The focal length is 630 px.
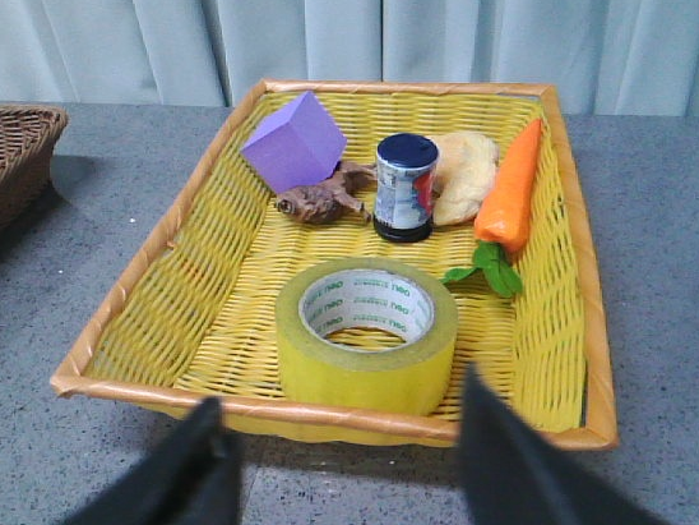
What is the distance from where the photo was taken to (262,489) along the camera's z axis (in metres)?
0.352

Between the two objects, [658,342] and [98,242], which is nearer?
[658,342]

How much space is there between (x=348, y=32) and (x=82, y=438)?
51.7cm

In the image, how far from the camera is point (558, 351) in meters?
0.364

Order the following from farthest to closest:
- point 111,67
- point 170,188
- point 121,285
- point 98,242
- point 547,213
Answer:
1. point 111,67
2. point 170,188
3. point 98,242
4. point 547,213
5. point 121,285

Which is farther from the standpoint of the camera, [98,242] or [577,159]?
[577,159]

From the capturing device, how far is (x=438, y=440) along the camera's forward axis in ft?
1.011

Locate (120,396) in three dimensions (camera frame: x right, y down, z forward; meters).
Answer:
(-0.116, 0.068, 0.316)

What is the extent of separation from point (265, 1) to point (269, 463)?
1.765 feet

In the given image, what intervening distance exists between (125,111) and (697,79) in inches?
26.11

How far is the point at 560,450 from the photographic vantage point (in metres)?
0.089

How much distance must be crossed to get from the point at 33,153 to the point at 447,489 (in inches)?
17.87

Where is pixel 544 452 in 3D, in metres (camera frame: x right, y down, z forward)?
(0.027, 0.026, 0.088)

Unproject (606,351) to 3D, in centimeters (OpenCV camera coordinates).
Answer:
(13.2, 4.6, 32.9)

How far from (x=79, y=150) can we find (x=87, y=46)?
152 mm

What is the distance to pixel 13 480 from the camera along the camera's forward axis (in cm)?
36.1

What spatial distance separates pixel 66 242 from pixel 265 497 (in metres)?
0.326

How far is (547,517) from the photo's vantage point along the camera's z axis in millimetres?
74

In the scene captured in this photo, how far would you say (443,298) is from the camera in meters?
0.390

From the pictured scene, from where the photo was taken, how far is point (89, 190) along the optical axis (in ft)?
2.057

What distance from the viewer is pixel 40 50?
78.4cm

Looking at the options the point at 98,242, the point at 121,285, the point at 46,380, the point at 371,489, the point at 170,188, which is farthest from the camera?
the point at 170,188

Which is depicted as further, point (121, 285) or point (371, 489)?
point (121, 285)
